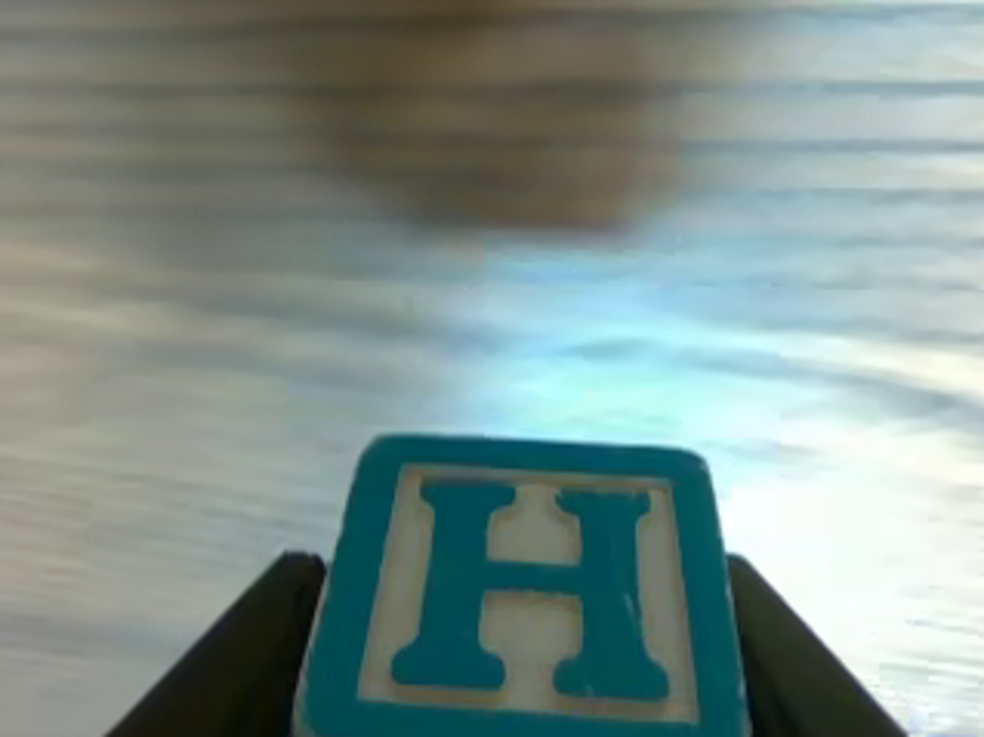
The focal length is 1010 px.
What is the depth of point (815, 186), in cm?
11.4
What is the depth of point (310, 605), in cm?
8.0
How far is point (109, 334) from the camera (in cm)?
13.2
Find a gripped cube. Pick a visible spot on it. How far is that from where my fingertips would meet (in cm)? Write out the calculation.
Where the fingertips would meet: pixel (477, 610), depth ≈ 9.5 cm
Gripped cube: pixel (522, 679), depth ≈ 7.0 cm
Ahead = object depth − fingertip depth = 7.0 − 9.5 = -2.5 cm
Right of the fingertips ≈ 0.3 cm
Down from the fingertips ≈ -0.4 cm
Distance = √(ahead² + right² + down²) = √((-2.5)² + 0.3² + (-0.4)²) = 2.5 cm
